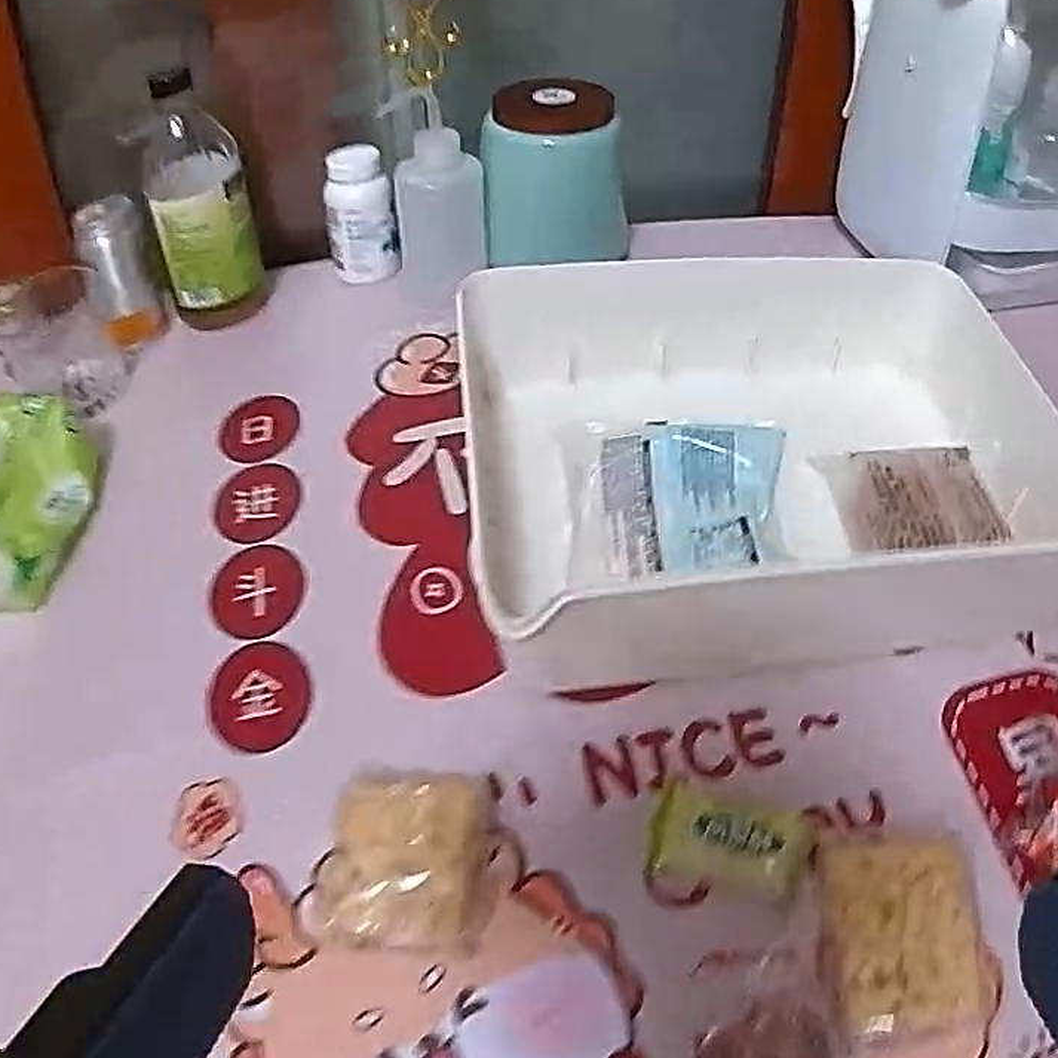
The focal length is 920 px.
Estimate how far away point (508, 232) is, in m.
0.614
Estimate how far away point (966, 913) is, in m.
0.346
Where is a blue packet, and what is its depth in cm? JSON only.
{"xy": [708, 496], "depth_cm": 47.8}
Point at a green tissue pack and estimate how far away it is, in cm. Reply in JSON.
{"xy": [0, 499], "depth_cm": 44.9}
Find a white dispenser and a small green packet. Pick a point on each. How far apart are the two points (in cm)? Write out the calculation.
White dispenser: pixel (1017, 113), depth ≈ 55.5 cm
Small green packet: pixel (724, 842), depth ≈ 37.9 cm
Offset in the image plane ≈ 52.5 cm
Depth offset = 55.5 − 37.9 = 17.6 cm
Straight-line distance = √(offset in the image plane² + depth offset²) = √(52.5² + 17.6²) = 55.4 cm
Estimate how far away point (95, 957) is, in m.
0.340
